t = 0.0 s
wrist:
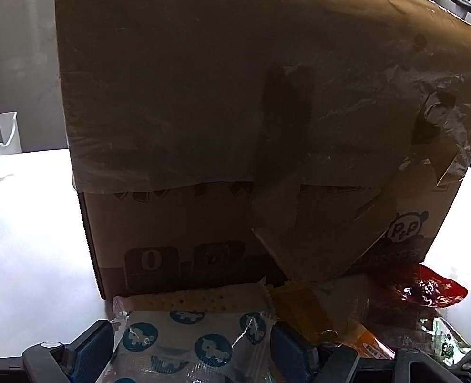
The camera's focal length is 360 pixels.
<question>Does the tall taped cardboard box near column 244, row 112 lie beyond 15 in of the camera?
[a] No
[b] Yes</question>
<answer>a</answer>
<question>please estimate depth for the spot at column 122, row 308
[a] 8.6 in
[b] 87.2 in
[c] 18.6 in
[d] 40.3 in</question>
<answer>a</answer>
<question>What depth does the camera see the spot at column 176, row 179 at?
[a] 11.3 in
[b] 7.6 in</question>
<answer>b</answer>
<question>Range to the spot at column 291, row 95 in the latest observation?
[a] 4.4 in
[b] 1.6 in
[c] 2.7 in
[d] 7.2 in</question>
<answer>d</answer>
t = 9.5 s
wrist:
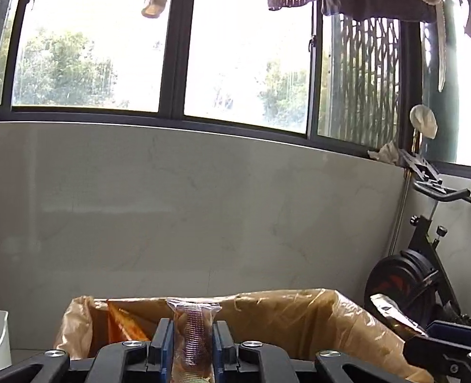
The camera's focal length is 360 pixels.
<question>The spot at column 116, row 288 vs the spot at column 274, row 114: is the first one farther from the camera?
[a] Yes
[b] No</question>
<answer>b</answer>
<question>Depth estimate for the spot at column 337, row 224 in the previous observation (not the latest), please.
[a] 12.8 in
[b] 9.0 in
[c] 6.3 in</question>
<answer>b</answer>
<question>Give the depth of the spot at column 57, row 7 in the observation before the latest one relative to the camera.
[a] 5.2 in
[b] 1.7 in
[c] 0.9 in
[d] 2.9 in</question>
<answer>a</answer>
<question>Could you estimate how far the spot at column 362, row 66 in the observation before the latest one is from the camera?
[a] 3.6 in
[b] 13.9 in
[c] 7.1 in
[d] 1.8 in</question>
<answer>c</answer>
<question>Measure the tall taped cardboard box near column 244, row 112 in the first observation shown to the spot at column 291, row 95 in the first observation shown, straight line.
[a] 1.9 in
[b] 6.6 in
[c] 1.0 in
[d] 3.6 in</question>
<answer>c</answer>
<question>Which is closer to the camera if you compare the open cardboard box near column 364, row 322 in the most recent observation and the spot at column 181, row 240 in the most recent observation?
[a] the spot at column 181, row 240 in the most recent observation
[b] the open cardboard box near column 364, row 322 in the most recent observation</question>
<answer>b</answer>
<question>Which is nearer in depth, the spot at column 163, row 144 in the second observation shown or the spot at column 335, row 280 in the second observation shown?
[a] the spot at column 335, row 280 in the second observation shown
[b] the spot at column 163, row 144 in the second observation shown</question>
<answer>b</answer>
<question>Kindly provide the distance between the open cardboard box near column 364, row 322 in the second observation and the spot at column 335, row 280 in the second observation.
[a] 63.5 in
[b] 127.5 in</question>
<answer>a</answer>
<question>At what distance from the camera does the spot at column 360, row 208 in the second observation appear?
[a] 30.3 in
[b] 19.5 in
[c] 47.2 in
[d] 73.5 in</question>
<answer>d</answer>
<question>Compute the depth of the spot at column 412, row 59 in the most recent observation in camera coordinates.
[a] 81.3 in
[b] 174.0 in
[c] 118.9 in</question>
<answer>a</answer>
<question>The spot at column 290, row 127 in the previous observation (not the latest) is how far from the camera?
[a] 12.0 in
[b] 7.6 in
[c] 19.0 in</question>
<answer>b</answer>
